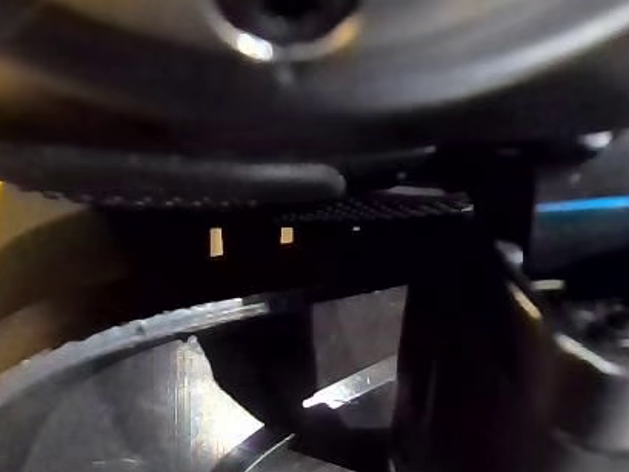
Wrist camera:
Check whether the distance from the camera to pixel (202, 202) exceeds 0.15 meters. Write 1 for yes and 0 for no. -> 0
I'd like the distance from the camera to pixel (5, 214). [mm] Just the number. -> 76
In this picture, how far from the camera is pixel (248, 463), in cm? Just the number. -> 10.6
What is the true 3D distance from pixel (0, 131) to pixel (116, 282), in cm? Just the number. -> 2.8
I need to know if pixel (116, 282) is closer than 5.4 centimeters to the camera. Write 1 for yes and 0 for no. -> 0
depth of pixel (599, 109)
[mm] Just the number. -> 51
